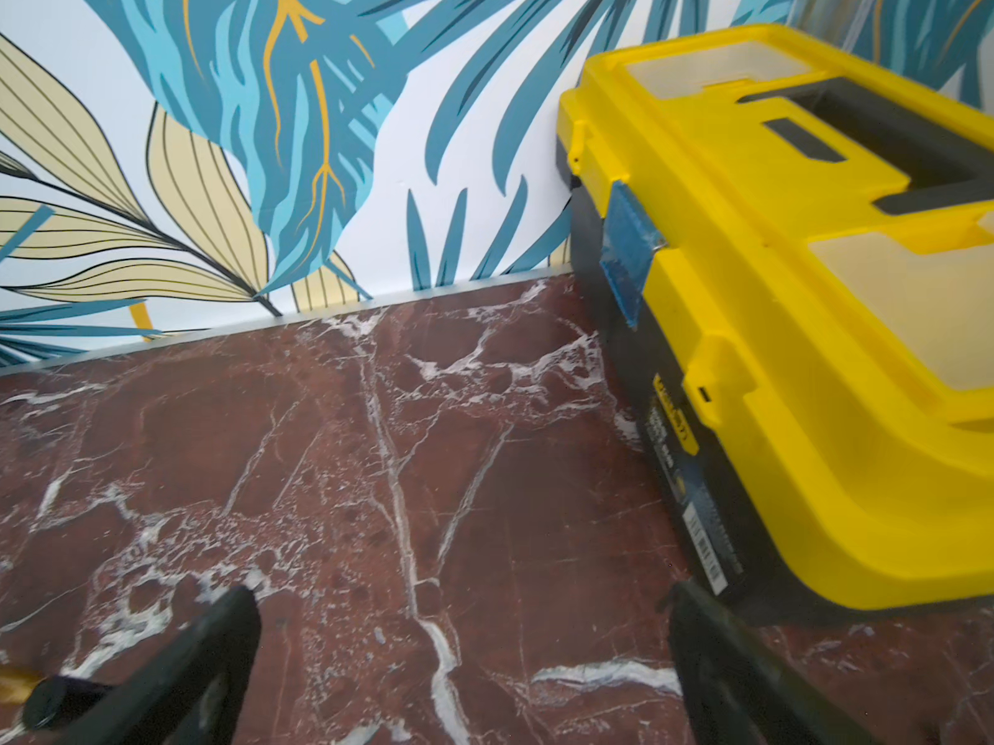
To aim at the yellow toolbox at <809, 291>, must I shift up or down in what my camera sees? Answer: up
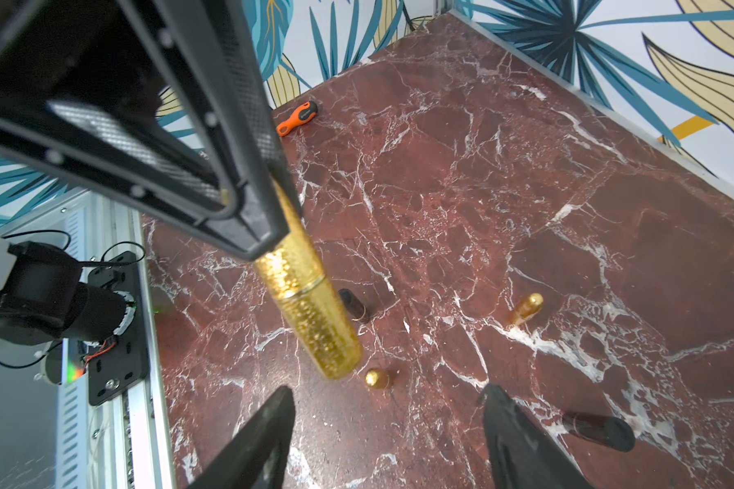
To aim at the gold lipstick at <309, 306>, must I shift up or down in what my camera sees? Answer: up
